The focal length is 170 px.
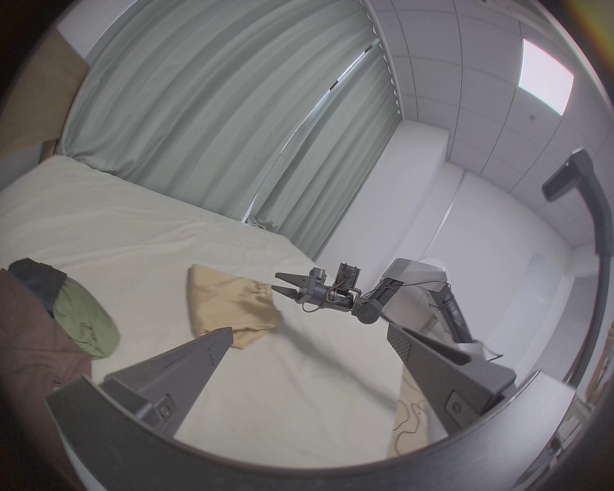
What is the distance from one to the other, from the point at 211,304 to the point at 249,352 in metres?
0.141

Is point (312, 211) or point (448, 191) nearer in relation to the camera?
point (312, 211)

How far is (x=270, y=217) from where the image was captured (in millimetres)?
1535

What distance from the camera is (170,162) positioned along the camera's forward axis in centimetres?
76.6

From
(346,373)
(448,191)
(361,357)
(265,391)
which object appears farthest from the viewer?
(448,191)

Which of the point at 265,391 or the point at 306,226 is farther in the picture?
the point at 306,226

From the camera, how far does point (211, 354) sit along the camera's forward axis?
6.8 cm

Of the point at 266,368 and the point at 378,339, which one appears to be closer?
the point at 266,368

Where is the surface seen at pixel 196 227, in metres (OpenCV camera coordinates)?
(-0.544, -0.091, 0.727)

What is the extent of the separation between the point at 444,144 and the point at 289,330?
3.011 metres

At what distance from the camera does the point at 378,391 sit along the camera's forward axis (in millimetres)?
389

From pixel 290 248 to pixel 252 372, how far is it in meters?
1.244

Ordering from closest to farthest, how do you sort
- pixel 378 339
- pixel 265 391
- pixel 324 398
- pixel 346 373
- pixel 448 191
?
pixel 265 391, pixel 324 398, pixel 346 373, pixel 378 339, pixel 448 191

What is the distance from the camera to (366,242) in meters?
2.220

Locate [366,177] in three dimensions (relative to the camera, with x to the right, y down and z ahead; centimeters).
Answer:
(87.5, -100.6, 227.9)

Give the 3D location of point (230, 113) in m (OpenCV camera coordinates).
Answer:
(-0.488, -0.843, 0.822)

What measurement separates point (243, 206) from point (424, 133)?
9.136 feet

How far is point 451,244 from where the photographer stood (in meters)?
2.115

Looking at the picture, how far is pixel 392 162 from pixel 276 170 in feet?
5.983

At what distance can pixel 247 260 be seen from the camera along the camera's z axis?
0.755m

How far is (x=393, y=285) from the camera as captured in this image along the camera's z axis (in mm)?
379

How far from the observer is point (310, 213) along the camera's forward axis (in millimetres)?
1930

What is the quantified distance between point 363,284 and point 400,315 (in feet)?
2.934
